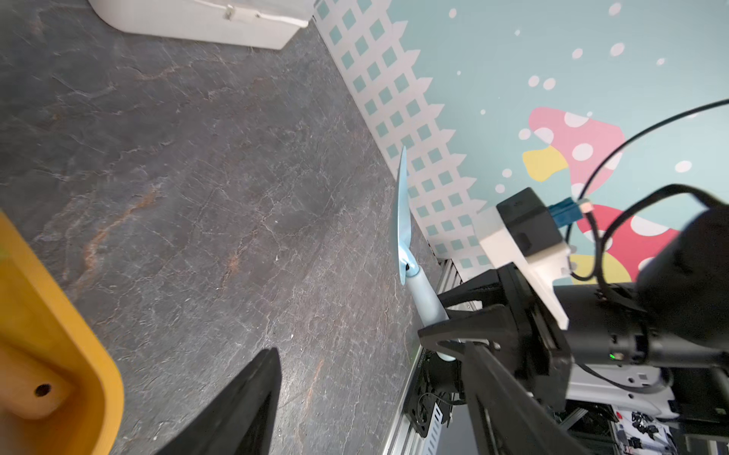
**How far ahead, along the approach direction, is the yellow-orange box at column 78, row 335 from the gripper fingers?**
roughly 4.3 centimetres

**what's the side-to-side gap from the fingers to the yellow-orange box at column 78, row 335**
left by 17.0 centimetres

